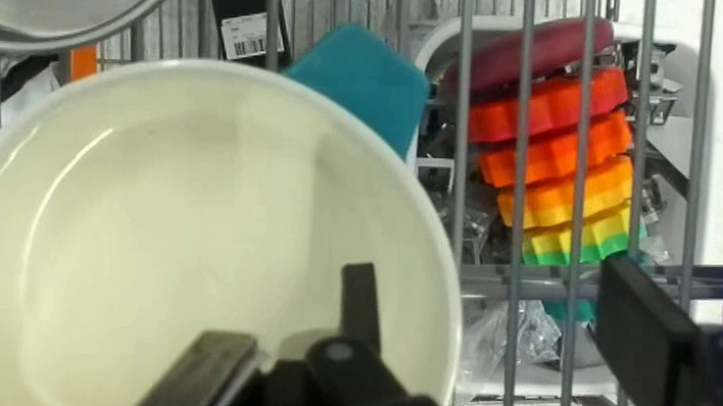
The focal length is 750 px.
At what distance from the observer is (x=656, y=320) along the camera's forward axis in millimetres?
139

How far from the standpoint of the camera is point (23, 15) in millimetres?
210

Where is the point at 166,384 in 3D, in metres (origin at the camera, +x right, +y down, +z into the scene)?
(-0.029, 0.027, 0.113)

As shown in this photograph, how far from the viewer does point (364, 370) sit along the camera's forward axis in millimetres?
117

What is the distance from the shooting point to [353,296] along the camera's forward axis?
0.476 feet

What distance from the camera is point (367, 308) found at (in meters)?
0.141

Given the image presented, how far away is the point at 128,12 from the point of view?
8.03 inches

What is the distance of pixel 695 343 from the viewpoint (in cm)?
12.8

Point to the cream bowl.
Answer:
(160, 232)

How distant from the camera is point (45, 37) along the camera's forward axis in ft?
0.674

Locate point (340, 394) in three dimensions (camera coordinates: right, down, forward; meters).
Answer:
(-0.003, 0.029, 0.111)
